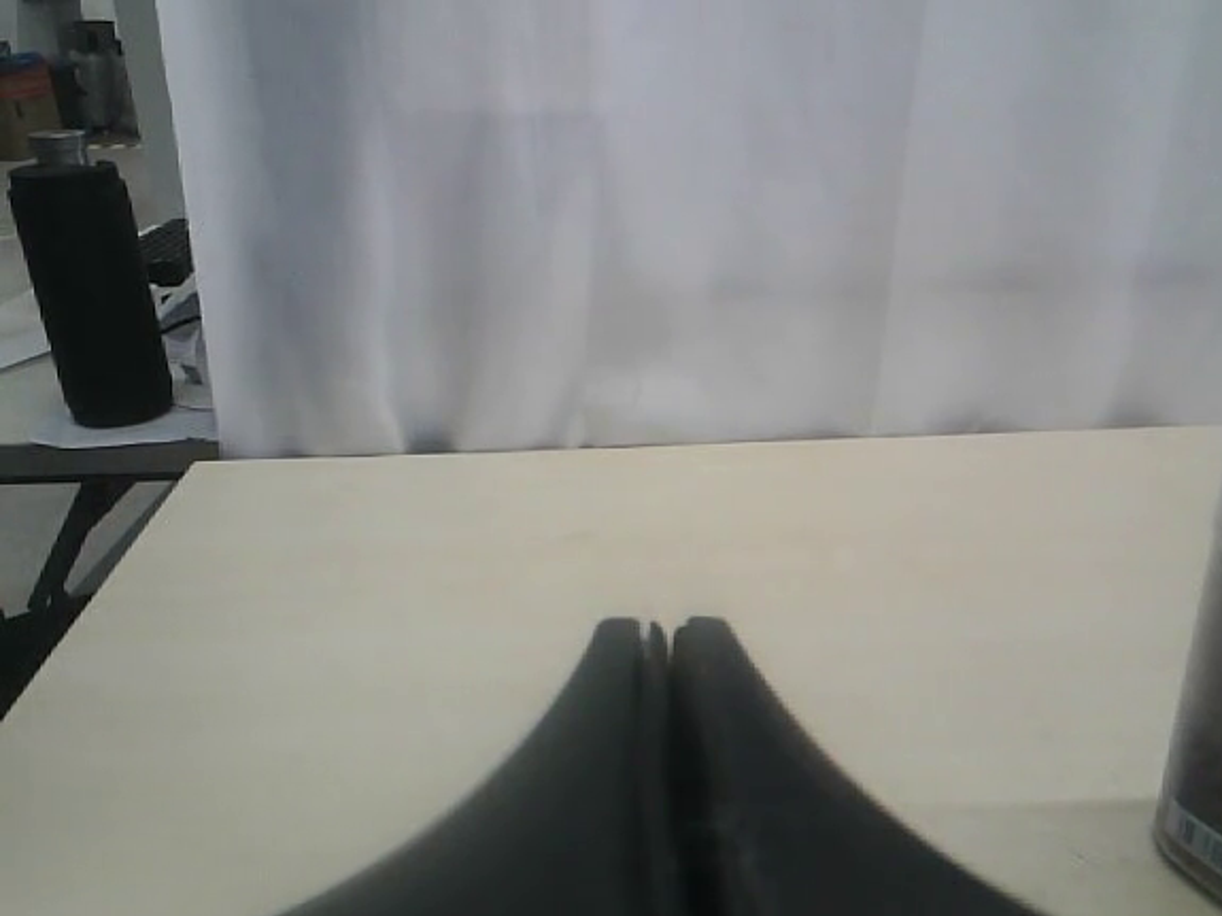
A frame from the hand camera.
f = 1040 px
Let me know the length of the black cylinder. I need it in centimetres. Round it. Digits only.
=> 19
